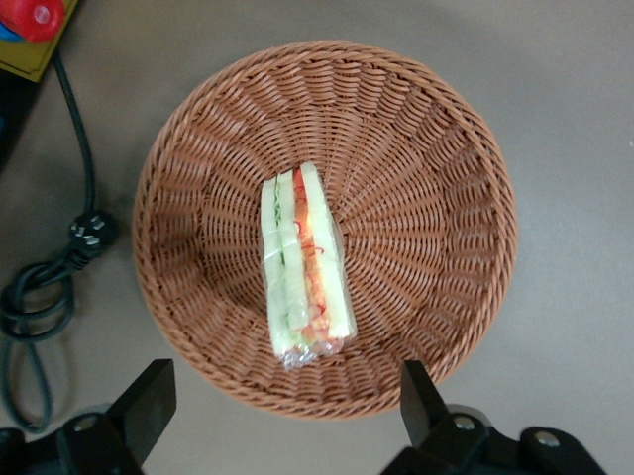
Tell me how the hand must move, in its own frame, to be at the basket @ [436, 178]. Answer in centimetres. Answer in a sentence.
The fingertips will meet the basket @ [436, 178] after a gripper-frame move of 11.3 centimetres to the right, 7.8 centimetres up and 17.8 centimetres forward.
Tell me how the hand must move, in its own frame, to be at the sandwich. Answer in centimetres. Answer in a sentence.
The hand-frame displacement from the fingertips to the sandwich is 0.2 centimetres to the right, 2.2 centimetres up and 9.4 centimetres forward.
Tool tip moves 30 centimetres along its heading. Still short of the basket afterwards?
no
